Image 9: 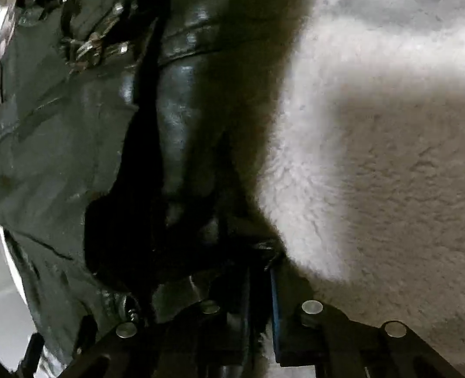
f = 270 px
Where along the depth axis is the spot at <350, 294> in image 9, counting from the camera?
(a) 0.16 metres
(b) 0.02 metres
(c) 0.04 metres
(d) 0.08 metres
d

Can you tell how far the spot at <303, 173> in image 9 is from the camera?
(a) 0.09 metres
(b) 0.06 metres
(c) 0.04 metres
a

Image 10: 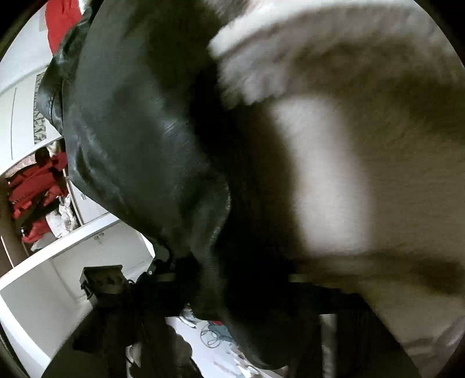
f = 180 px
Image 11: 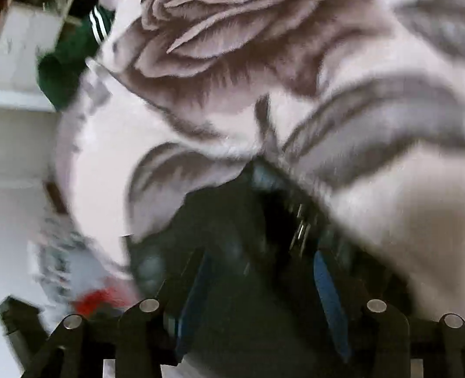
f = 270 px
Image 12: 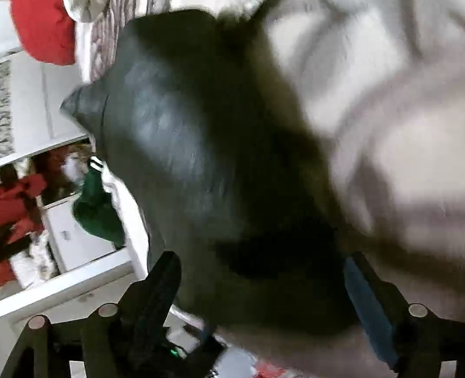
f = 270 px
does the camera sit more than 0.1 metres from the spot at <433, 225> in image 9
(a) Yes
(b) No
b

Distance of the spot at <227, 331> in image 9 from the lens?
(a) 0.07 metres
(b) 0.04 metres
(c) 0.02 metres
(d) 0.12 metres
a

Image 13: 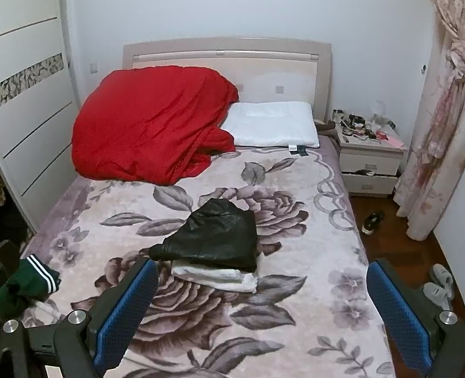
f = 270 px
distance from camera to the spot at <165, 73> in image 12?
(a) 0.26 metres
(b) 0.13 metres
b

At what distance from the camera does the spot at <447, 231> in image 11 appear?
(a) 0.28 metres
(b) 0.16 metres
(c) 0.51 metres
b

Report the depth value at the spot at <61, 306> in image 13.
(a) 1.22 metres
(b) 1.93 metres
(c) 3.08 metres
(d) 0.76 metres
d

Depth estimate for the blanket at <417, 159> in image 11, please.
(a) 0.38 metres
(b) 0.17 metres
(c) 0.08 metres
b

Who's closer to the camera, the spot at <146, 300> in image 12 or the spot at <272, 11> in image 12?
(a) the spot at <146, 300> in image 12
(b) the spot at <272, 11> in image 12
a

